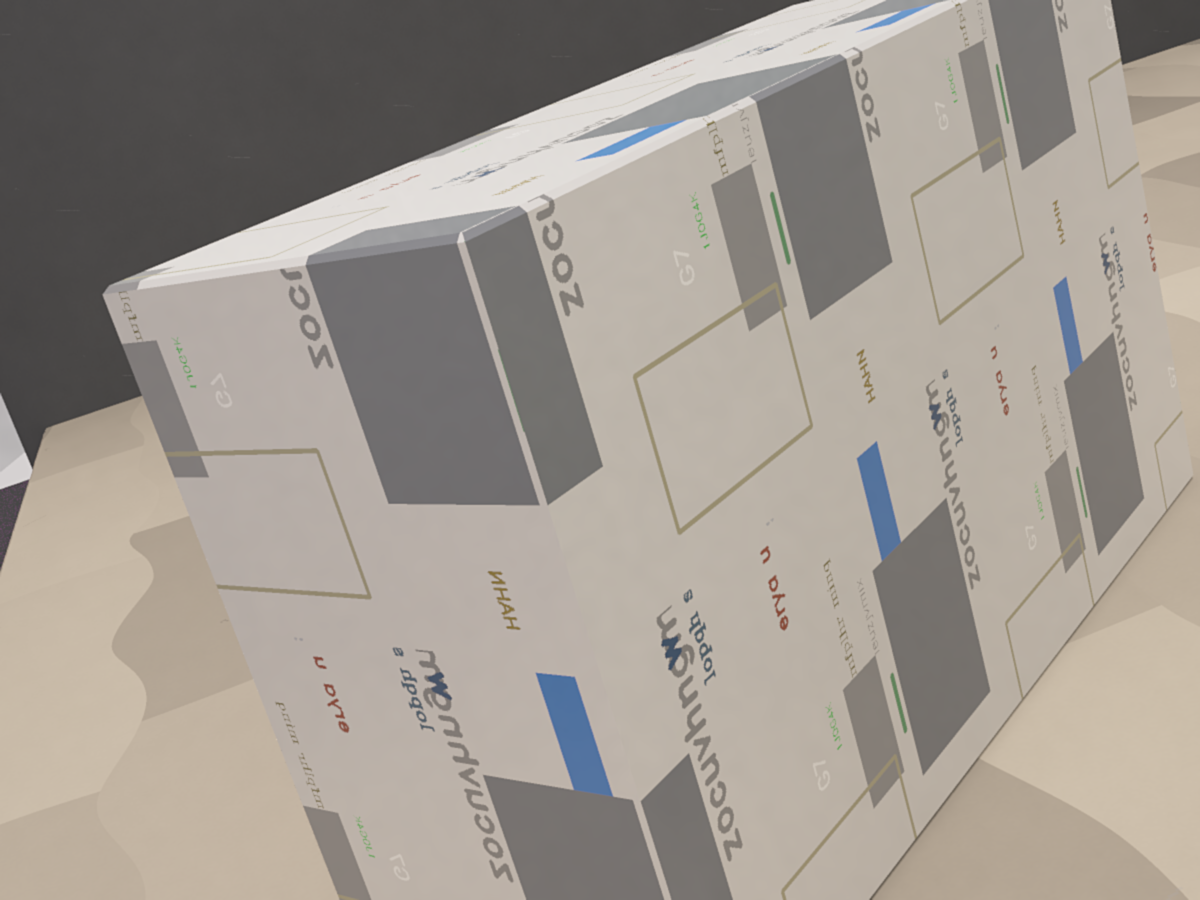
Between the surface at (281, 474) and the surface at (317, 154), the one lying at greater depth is the surface at (317, 154).
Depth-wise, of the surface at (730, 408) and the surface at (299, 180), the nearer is the surface at (730, 408).
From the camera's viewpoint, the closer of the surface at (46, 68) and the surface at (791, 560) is the surface at (791, 560).
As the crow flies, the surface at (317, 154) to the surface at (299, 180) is 0.014 m.
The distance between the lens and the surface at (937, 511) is 0.220 m.
